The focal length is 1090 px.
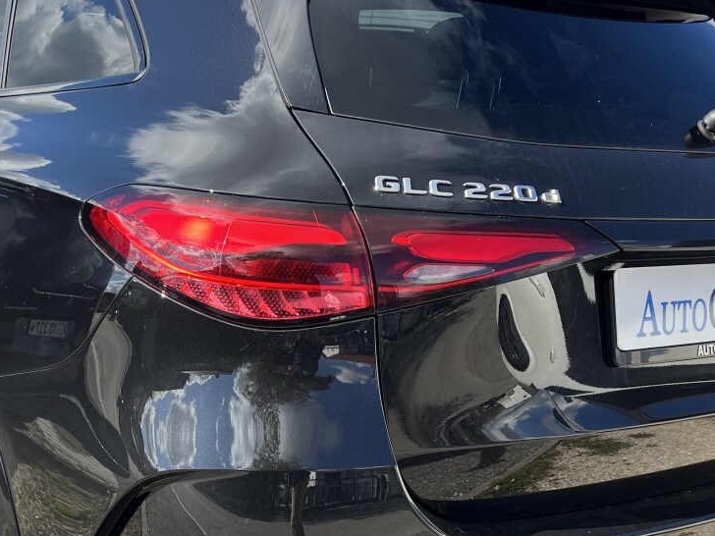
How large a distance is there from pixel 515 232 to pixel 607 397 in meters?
0.31

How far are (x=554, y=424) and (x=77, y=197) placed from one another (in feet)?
2.63

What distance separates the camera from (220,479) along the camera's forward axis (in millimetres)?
1451

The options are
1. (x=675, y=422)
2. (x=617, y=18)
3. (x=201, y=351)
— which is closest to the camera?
(x=201, y=351)

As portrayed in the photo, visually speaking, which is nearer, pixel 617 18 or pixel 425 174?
pixel 425 174

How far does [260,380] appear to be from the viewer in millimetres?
1460

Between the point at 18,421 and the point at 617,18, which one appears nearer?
the point at 18,421

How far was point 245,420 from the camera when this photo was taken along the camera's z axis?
1.45 metres

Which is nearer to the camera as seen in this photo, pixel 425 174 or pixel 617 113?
pixel 425 174

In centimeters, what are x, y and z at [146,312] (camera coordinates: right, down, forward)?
(-30, 6, 152)

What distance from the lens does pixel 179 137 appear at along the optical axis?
163 cm

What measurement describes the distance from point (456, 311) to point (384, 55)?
17.3 inches

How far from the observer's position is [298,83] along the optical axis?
1.62 meters

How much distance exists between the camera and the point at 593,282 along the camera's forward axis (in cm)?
164

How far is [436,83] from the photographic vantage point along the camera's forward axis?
5.63ft

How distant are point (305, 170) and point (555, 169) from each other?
39 centimetres

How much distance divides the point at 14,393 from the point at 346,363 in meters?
0.60

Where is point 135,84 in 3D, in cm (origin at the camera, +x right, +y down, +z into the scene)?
(-36, -29, 177)

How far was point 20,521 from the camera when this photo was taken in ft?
5.59

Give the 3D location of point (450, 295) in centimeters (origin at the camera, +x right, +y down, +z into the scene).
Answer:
(13, 4, 152)

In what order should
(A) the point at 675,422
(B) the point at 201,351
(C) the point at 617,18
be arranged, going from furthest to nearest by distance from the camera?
(C) the point at 617,18, (A) the point at 675,422, (B) the point at 201,351

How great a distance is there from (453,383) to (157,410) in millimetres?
413

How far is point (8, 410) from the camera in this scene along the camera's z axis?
5.69ft
